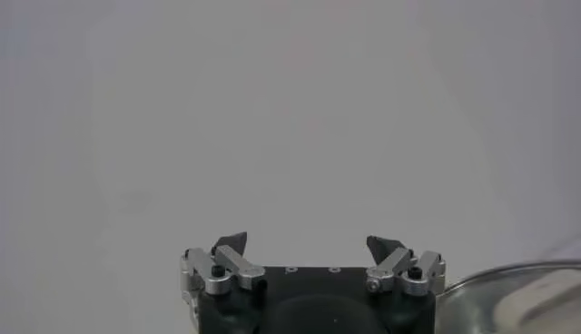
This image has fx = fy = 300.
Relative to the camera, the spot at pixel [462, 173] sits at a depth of 0.601 m.
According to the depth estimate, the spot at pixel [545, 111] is 0.596 m from the camera.
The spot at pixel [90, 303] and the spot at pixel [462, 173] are 0.729 m apart.
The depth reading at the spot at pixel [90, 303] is 0.503 m.
